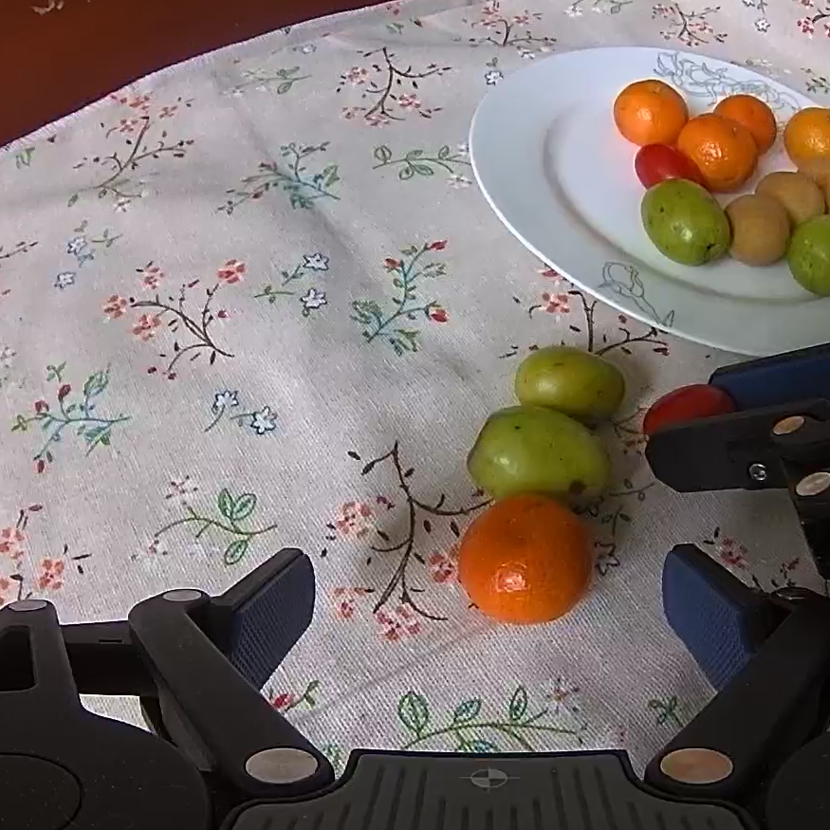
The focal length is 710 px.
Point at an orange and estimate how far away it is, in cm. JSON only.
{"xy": [524, 557], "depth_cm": 15.6}
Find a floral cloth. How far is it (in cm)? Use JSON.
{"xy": [223, 318], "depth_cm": 22.5}
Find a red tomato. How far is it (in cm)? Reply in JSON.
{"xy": [687, 412], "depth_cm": 18.2}
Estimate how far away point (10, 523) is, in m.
0.18
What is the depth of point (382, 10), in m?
0.35
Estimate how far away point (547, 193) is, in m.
0.26
